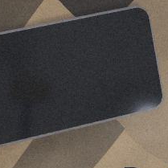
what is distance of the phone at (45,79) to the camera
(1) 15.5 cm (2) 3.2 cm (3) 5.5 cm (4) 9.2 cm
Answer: (1) 15.5 cm
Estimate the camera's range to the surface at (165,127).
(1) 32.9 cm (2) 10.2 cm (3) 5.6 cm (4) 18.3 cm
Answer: (4) 18.3 cm
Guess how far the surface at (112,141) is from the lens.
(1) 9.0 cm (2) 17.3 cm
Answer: (2) 17.3 cm
